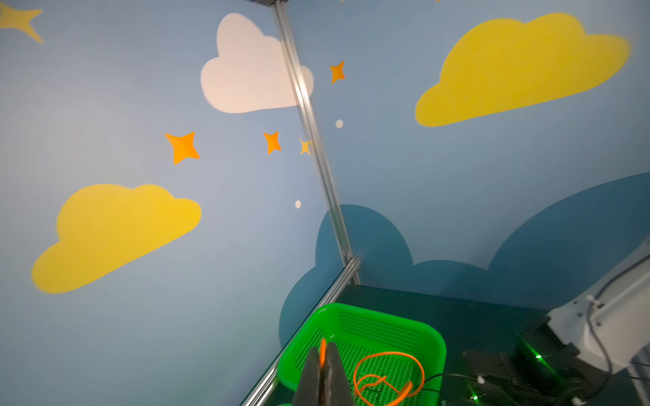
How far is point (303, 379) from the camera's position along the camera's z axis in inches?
2.91

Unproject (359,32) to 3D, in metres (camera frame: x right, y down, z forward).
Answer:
(0.106, -0.474, 0.613)

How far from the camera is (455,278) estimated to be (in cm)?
74.4

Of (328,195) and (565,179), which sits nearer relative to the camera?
(565,179)

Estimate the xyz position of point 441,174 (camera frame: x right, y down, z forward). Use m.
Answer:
(0.345, -0.123, 0.646)

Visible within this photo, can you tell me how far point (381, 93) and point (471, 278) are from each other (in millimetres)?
594

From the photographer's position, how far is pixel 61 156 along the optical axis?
338 mm

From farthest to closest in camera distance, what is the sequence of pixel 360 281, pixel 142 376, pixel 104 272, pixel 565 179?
pixel 360 281 > pixel 565 179 > pixel 142 376 > pixel 104 272

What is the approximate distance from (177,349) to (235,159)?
0.409m

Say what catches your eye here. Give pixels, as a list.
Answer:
- orange cable (387, 356)

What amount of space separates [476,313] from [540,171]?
390mm

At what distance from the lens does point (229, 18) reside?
559mm

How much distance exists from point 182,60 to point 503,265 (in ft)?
3.090

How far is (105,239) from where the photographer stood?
37.6cm

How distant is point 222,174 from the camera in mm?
540

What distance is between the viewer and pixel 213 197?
0.523 meters

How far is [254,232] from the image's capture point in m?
0.610

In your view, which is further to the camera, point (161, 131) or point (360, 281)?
point (360, 281)
